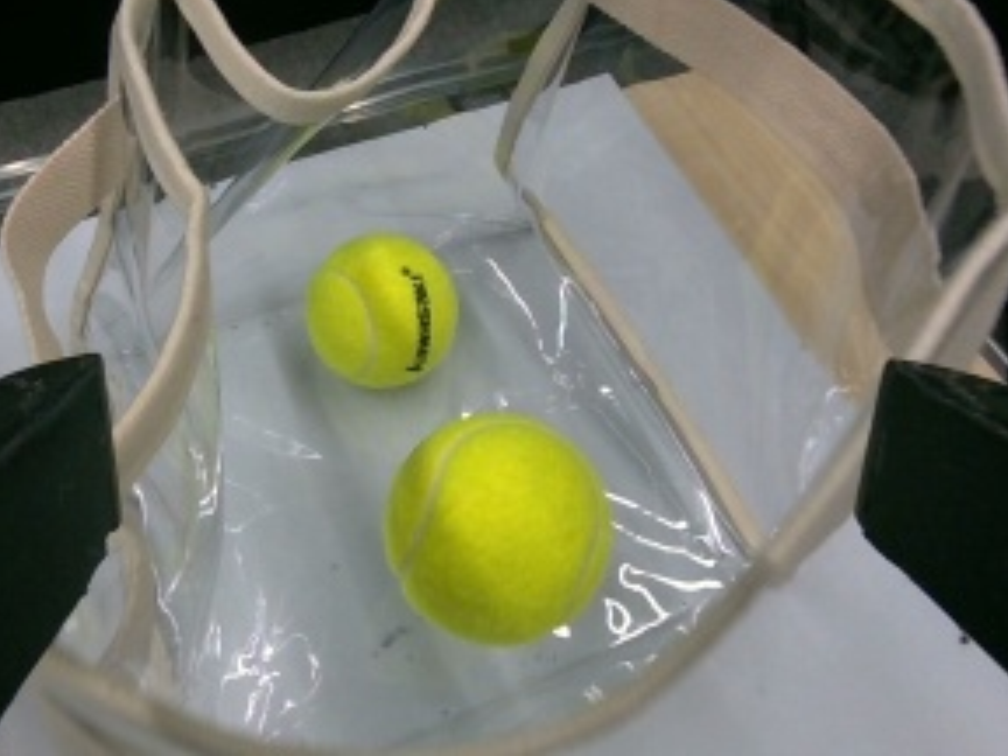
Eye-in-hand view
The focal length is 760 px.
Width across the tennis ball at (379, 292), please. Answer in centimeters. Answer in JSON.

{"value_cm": 6.2}

